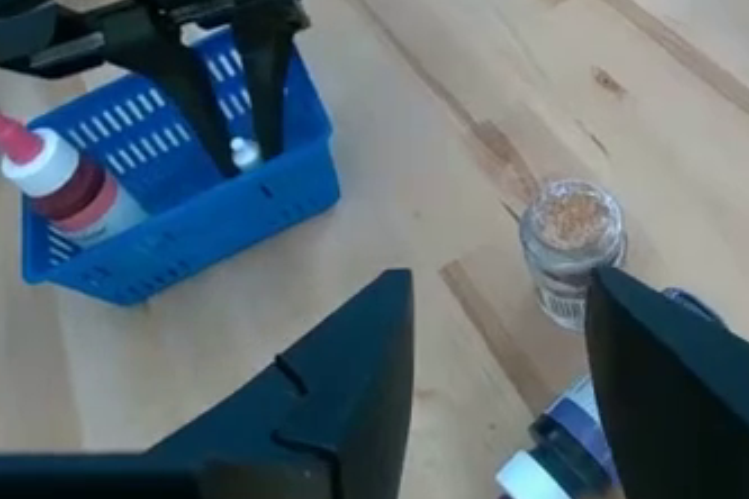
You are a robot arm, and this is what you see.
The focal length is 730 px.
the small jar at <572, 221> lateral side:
Right
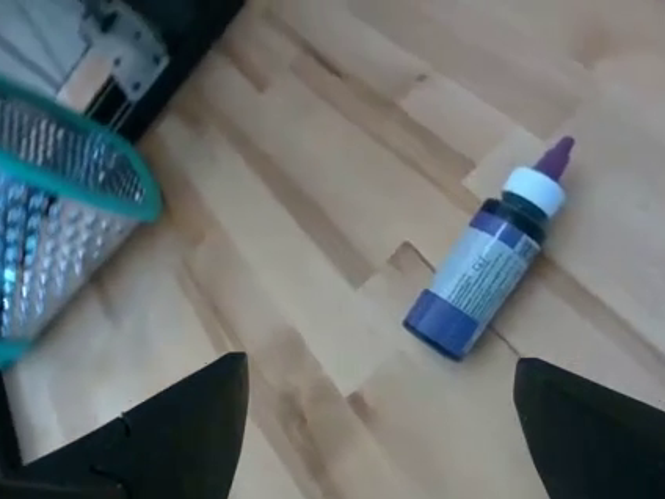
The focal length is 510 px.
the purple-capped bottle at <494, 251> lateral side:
Right
